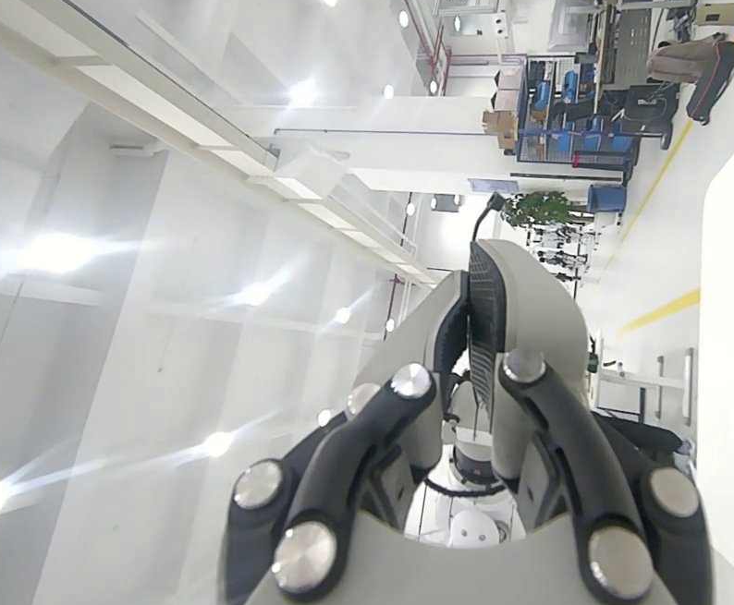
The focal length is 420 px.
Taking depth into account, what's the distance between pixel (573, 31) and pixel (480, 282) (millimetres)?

about 4622 millimetres

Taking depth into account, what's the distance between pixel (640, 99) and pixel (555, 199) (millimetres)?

about 1987 millimetres

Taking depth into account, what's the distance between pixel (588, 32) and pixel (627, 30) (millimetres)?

about 384 millimetres

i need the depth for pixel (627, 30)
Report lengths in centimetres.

about 303.1 centimetres

